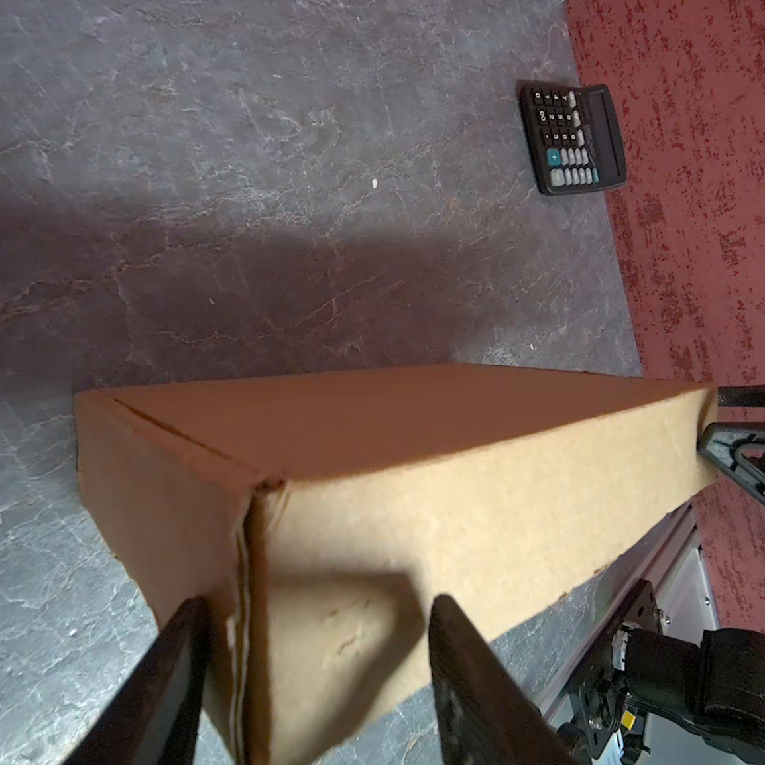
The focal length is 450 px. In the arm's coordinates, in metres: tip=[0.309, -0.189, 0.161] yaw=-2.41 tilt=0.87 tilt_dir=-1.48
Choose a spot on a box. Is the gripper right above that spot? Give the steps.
Box: pixel (410, 494)
Where the gripper would land: (315, 625)
Error right in the picture ≈ 0.014 m
Error up in the picture ≈ 0.025 m
Picture right, in the arm's axes = (cos(yaw), sin(yaw)) = (cos(-2.41), sin(-2.41)) = (-0.744, -0.668)
Picture up, in the arm's axes = (-sin(yaw), cos(yaw)) = (0.668, -0.744)
Move = error right * picture right + error up * picture up = 0.014 * (-0.744, -0.668) + 0.025 * (0.668, -0.744) = (0.006, -0.028) m
New position = tip + move = (0.309, -0.189) + (0.006, -0.028) = (0.315, -0.217) m
Length of the move = sqrt(0.006^2 + (-0.028)^2) = 0.029 m
Lined up (within 0.02 m)? 0.029 >= 0.02, so no
